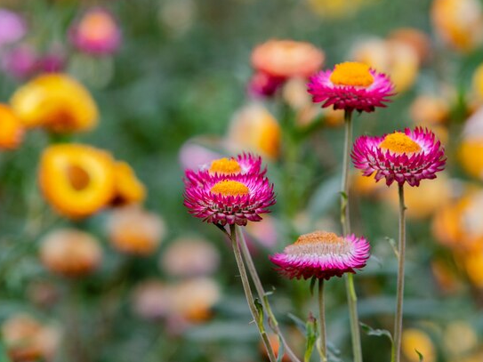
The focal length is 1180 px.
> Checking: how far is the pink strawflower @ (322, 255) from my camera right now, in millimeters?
536 millimeters or so.
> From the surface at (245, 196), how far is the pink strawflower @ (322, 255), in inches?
Close to 1.7 inches.
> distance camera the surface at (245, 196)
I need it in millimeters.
Its depth is about 535 millimeters.
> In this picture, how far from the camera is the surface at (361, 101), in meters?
Estimated at 0.589 meters.
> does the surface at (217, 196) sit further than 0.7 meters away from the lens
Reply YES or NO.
NO
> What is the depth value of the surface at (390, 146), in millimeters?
Close to 551 millimeters.
